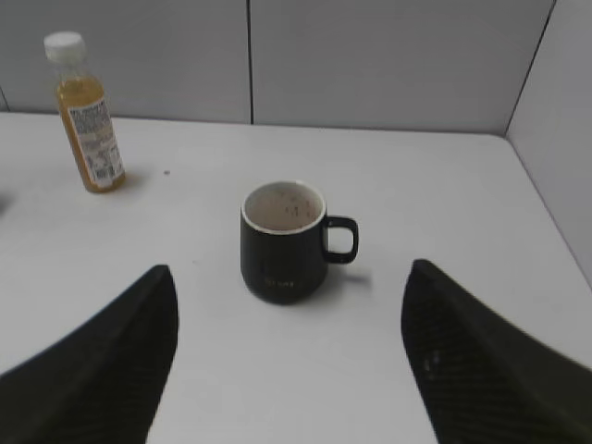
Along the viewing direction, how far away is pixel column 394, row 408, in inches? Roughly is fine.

14 in.

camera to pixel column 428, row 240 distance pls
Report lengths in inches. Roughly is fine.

20 in.

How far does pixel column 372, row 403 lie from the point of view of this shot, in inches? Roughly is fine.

14 in.

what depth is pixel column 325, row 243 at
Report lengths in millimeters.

429 mm.

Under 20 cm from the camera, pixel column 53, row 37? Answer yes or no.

No.

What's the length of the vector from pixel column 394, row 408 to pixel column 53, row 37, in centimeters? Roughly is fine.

48 cm.

